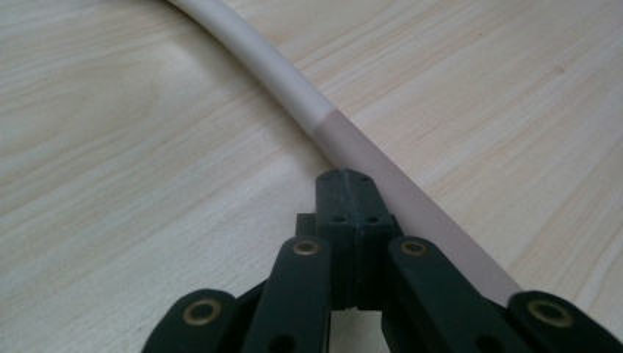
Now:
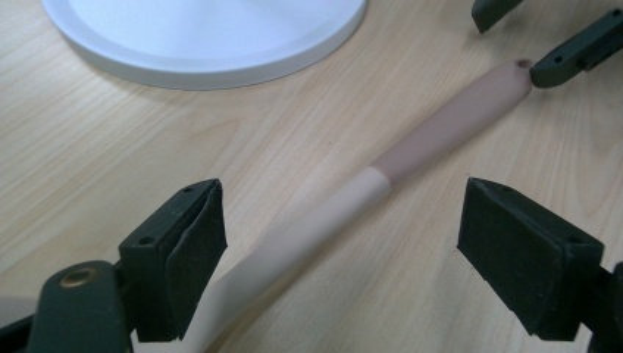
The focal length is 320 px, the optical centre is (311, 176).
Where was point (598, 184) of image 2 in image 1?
out of view
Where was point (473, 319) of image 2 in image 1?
[587, 204]
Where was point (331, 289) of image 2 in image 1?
[465, 137]
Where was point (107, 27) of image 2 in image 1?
out of view
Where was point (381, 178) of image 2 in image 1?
moved
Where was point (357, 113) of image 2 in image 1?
[506, 21]
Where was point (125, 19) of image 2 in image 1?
out of view
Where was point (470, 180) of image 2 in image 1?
on the gripper
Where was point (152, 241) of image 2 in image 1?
on the gripper
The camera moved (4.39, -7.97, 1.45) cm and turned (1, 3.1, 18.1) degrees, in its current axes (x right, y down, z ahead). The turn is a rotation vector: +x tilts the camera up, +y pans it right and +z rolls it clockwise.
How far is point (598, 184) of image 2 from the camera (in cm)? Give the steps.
In image 1: out of view, so can't triangulate
Estimated depth ≈ 16.1 cm
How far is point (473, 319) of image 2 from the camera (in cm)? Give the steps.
In image 1: (587, 204)
Lens distortion: small
With the camera's turn undone = (587, 204) rotated by (-1, -3.1, -18.1) degrees = (554, 127)
Parallax in y = 127 - 319 = -192 px
Pixels from centre = 127 - 176 = -49 px
Depth = (focal length * move down - pixels from centre * move ahead) / parallax = (320 * (-7.97) - (-49) * 1.45) / (-192) = (-2550.4 - (-71.05)) / (-192) = -2479.35 / (-192) = 12.9 cm
